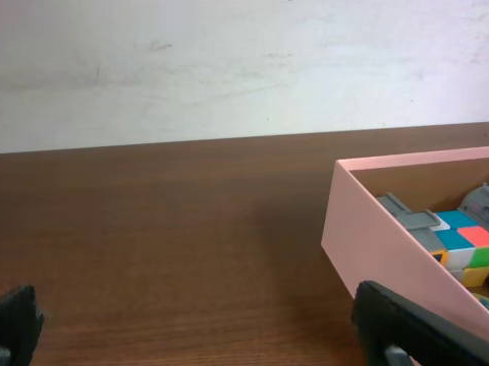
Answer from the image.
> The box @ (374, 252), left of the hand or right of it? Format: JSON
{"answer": "right"}
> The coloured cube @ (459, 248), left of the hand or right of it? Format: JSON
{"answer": "right"}
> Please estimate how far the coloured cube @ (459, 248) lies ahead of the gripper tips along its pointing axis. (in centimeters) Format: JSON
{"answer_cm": 14.9}
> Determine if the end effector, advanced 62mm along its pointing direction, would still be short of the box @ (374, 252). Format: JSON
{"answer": true}
